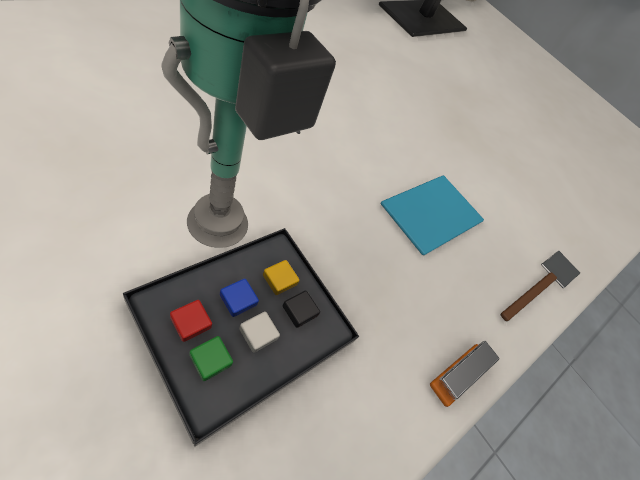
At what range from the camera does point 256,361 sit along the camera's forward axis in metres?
0.444

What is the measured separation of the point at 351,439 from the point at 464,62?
3.384 ft

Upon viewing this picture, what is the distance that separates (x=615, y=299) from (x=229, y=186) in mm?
2377

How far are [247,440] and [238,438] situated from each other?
0.010 meters

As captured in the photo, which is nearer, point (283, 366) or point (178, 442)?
point (178, 442)

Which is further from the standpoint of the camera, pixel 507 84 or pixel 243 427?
pixel 507 84

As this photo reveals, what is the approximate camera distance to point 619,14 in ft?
7.429

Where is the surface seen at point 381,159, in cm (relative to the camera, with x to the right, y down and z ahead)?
(11.9, -15.6, 74.1)

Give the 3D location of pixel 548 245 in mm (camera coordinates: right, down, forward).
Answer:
(447, 11, 749)

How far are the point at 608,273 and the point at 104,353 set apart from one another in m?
0.877

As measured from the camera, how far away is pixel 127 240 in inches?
19.70

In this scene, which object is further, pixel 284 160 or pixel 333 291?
pixel 284 160

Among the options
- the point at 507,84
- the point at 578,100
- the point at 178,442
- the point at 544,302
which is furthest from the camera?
the point at 578,100

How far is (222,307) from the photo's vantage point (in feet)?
1.531

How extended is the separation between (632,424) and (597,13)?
231.4 cm

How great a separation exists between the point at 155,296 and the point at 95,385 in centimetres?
10.8

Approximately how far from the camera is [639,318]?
1958 mm

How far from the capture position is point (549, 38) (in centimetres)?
258.3

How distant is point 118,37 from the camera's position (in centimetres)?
70.7

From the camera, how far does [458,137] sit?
861mm

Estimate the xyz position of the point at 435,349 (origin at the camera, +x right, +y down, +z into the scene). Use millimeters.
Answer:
(165, 157, 548)

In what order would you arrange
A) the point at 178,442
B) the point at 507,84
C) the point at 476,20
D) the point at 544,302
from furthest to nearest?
the point at 476,20, the point at 507,84, the point at 544,302, the point at 178,442

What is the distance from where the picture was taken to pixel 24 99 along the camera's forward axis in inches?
22.53
